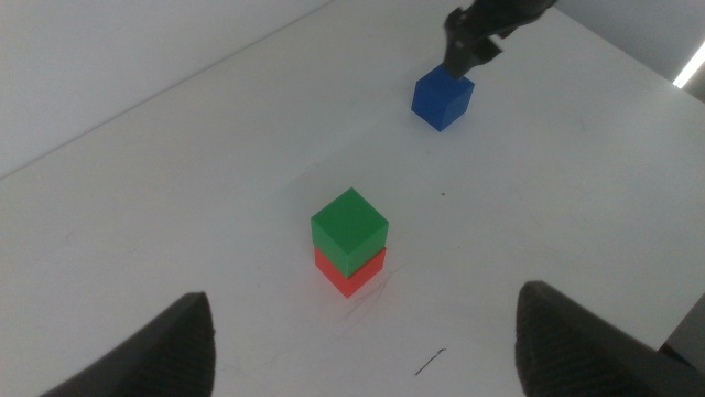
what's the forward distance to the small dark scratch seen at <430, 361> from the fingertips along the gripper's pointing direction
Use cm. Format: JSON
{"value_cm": 28.9}

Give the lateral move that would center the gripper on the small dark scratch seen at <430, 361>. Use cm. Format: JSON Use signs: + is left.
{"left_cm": -7.1}

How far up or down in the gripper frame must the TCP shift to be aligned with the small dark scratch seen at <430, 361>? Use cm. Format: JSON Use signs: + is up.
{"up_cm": -25.4}

